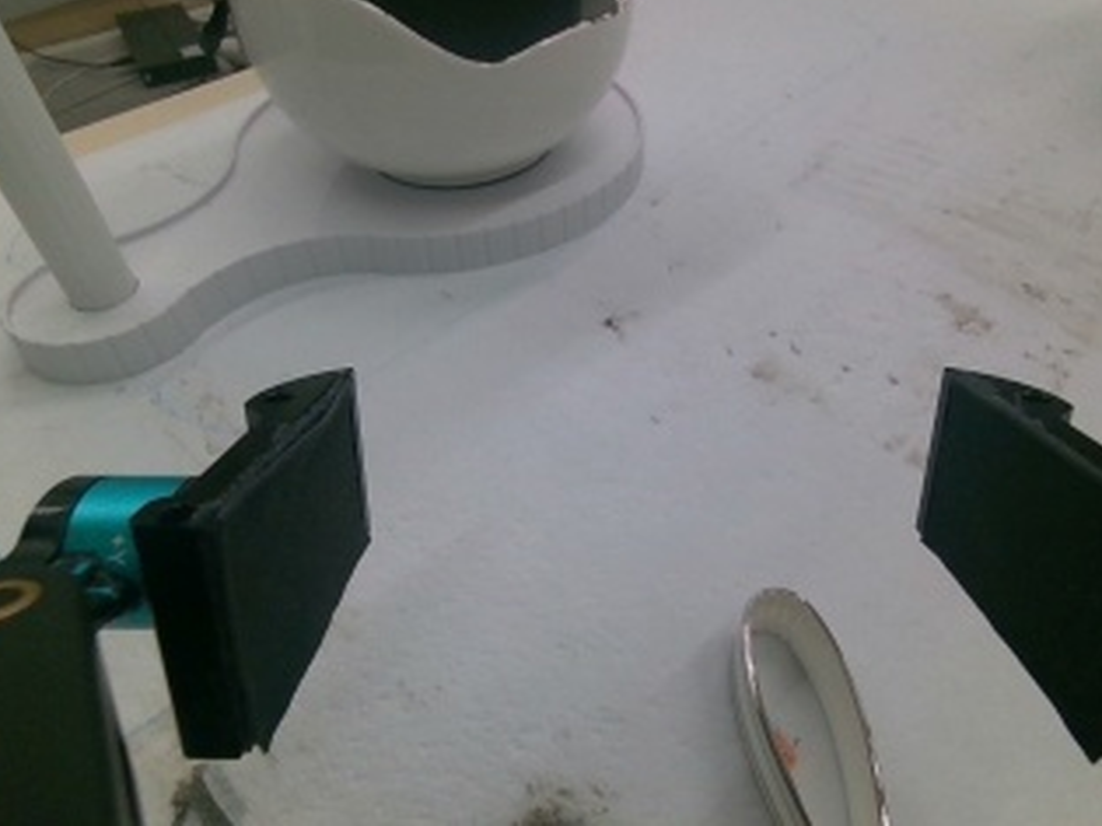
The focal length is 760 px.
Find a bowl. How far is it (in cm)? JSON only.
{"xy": [439, 82], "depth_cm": 22.7}
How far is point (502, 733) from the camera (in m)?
0.158
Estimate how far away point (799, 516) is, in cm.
19.6
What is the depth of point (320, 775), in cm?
15.3
